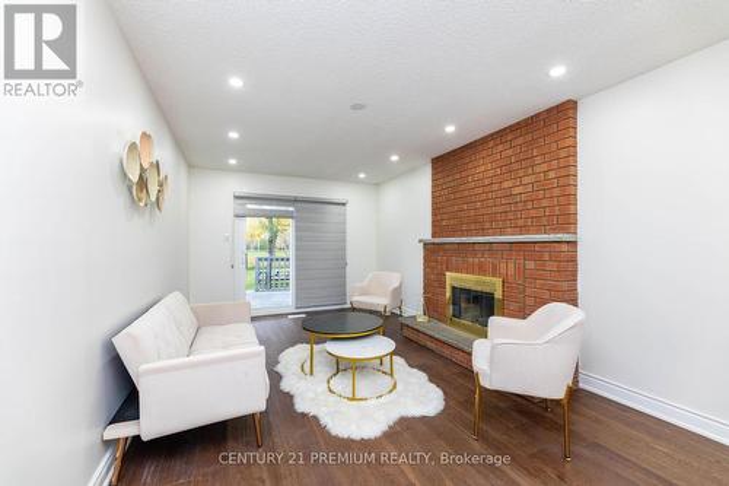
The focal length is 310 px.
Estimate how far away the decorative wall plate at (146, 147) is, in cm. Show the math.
Edge pixels: (145, 131), (146, 168)
Physical span ≈ 27.3 cm
Span in pixels = sqrt((146 - 145)^2 + (168 - 131)^2) = 37 px
Distance from the camera = focal length * physical span / span in pixels = 310 * 27.3 / 37 = 228.7 cm
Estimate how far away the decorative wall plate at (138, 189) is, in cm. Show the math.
Edge pixels: (140, 175), (145, 206)
Physical span ≈ 22.3 cm
Span in pixels = sqrt((145 - 140)^2 + (206 - 175)^2) = 31 px
Distance from the camera = focal length * physical span / span in pixels = 310 * 22.3 / 31 = 223.0 cm
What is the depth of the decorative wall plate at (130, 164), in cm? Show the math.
Edge pixels: (129, 141), (134, 183)
Physical span ≈ 27.2 cm
Span in pixels = sqrt((134 - 129)^2 + (183 - 141)^2) = 42 px
Distance from the camera = focal length * physical span / span in pixels = 310 * 27.2 / 42 = 200.8 cm
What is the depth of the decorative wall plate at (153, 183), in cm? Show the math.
Edge pixels: (154, 160), (152, 202)
Physical span ≈ 33.2 cm
Span in pixels = sqrt((154 - 152)^2 + (202 - 160)^2) = 42 px
Distance from the camera = focal length * physical span / span in pixels = 310 * 33.2 / 42 = 245.0 cm
